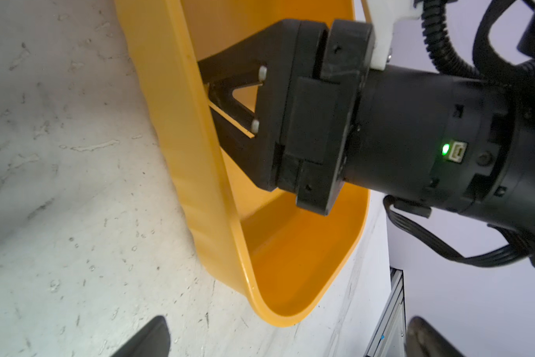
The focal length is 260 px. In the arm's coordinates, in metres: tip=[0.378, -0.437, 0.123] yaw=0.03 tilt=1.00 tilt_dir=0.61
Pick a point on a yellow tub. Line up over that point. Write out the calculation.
Yellow tub: pixel (182, 154)
Spot straight below the gripper: (152, 276)
Offset right in the picture: about -0.002 m
Offset up in the picture: about 0.065 m
Picture right, in the arm's axes = (cos(yaw), sin(yaw)) = (cos(0.03), sin(0.03)) = (1.000, 0.030)
Picture up, in the arm's axes = (-sin(yaw), cos(yaw)) = (-0.030, 1.000)
Move = offset right * picture right + offset up * picture up = -0.002 * (1.000, 0.030) + 0.065 * (-0.030, 1.000) = (-0.004, 0.065) m
Goal = tip + move = (0.378, -0.437) + (-0.004, 0.065) = (0.374, -0.372) m
Distance to move = sqrt((-0.004)^2 + 0.065^2) = 0.065 m
Already lined up (within 0.02 m)? 0.065 >= 0.02, so no
